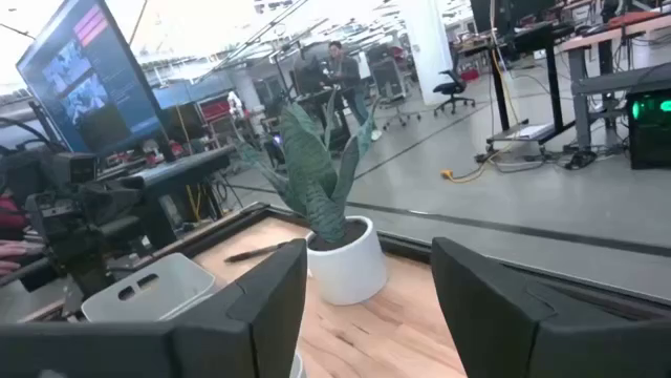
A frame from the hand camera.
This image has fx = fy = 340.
dist the surface at x=509, y=53 to the surface at x=435, y=22:
258 cm
sensor-to-surface at x=506, y=32 distance:
281 cm
measured distance the surface at x=408, y=142 to the surface at x=572, y=68:
245 cm
the surface at x=408, y=142 farther than the surface at x=572, y=68 by:
234 cm
depth of the surface at x=383, y=101:
554 cm
